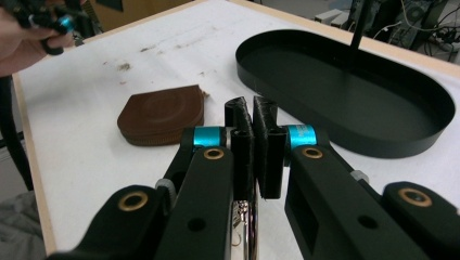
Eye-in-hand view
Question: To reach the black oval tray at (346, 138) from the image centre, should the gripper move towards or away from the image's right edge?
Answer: towards

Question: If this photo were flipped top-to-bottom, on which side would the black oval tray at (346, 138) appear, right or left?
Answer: right

